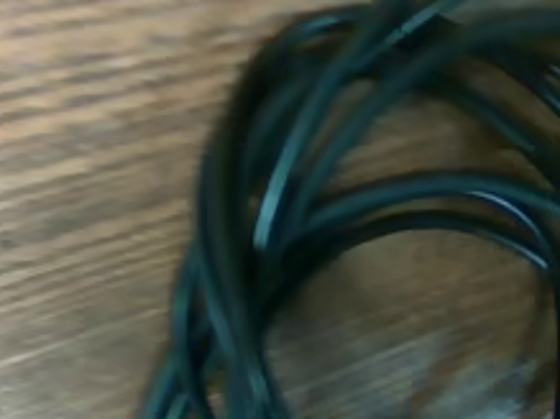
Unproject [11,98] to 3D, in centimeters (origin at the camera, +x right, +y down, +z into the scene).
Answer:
(-3.9, -1.6, 13.2)

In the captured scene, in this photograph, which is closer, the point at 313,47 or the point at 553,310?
the point at 313,47

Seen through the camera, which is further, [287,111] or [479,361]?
[479,361]

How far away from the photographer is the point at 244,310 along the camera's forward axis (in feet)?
0.445

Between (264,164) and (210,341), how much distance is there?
3.1cm

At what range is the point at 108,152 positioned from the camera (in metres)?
0.138

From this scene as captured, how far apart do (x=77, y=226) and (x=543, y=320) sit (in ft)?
0.310

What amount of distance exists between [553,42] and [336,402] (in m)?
0.082

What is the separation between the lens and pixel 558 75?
0.521 feet

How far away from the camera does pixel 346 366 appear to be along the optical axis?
15.5cm

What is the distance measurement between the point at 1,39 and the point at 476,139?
8.3 centimetres

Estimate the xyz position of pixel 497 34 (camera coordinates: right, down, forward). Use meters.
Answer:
(0.040, -0.032, 0.150)

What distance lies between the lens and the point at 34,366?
13.8 cm

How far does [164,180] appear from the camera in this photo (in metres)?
0.141

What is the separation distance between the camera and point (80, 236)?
138 millimetres

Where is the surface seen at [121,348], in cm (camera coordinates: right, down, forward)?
(-2.6, 2.3, 14.2)

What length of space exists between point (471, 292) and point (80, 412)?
0.248 ft

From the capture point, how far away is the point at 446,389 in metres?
0.163

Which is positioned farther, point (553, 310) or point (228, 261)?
point (553, 310)

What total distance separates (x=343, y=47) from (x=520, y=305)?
0.066 meters

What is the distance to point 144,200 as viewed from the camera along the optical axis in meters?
0.140
